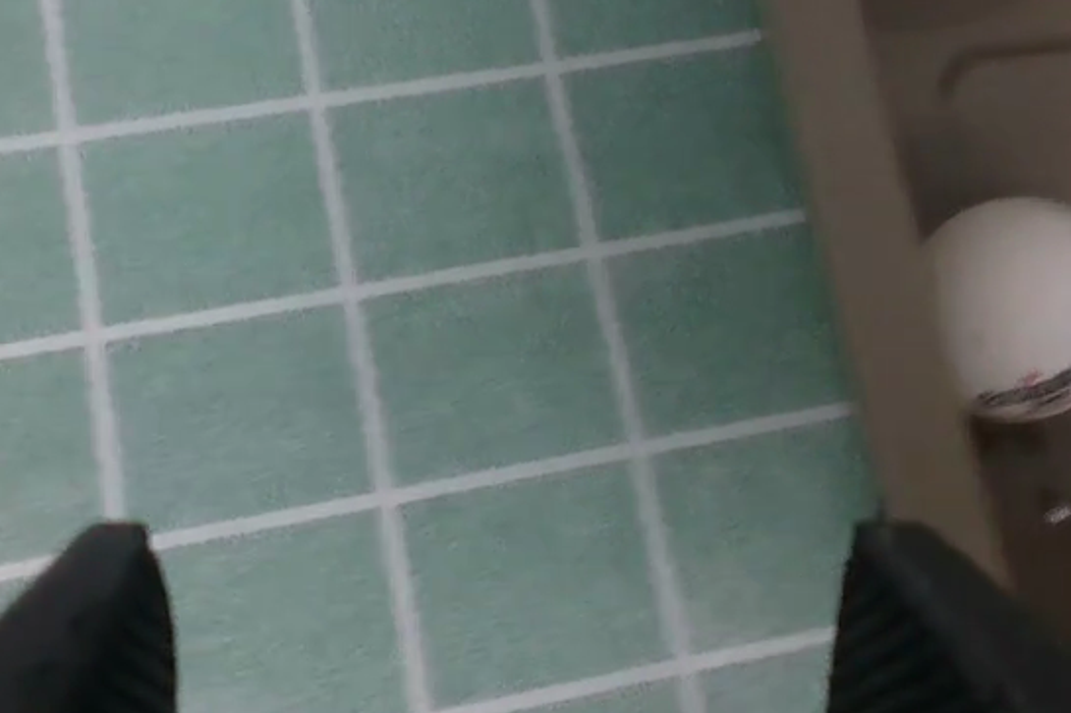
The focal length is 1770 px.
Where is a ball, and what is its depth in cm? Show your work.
Position in the image: (1036, 279)
Endpoints: (1022, 200), (1053, 416)
Size in the image = √((1053 − 1022)² + (416 − 200)²) = 218 px
Actual size ≈ 4.0 cm
Depth = focal length × actual size / size in the image = 1770 × 4.0 / 218 = 32.5 cm
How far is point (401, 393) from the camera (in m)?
0.332
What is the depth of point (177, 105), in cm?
34.7
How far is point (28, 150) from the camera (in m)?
0.340
